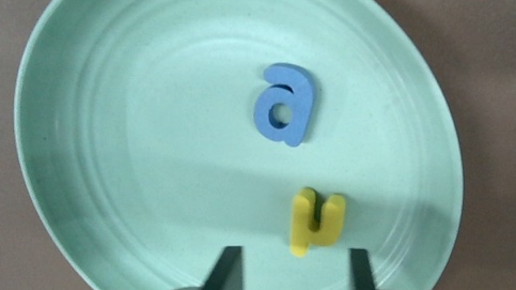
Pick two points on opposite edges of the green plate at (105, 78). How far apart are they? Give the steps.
Physical size ≈ 19.3 cm
Edges: (30, 36), (449, 254)
Apparent size = √((449 - 30)² + (254 - 36)²) = 472 px
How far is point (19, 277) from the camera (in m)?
0.259
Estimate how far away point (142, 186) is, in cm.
21.4
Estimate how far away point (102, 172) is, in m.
0.211
